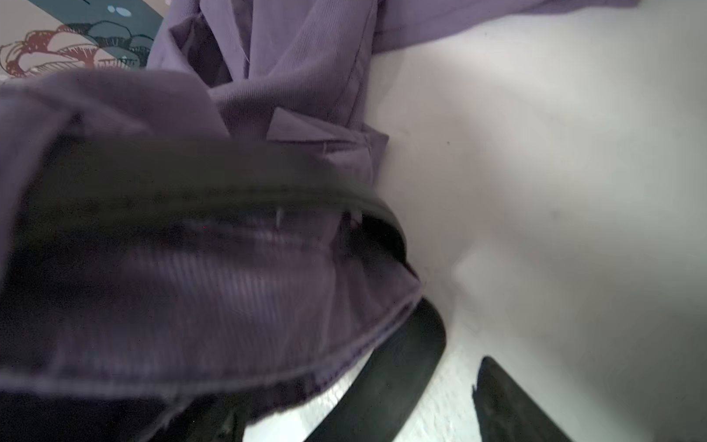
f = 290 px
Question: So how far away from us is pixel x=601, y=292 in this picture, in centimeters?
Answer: 13.8cm

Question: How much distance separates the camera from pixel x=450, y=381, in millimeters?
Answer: 159mm

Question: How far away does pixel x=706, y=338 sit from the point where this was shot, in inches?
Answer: 4.7in

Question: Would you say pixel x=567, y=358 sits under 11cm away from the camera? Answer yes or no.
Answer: no

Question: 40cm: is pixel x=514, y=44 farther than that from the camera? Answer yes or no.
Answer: no

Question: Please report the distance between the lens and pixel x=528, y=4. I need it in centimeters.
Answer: 17.7cm

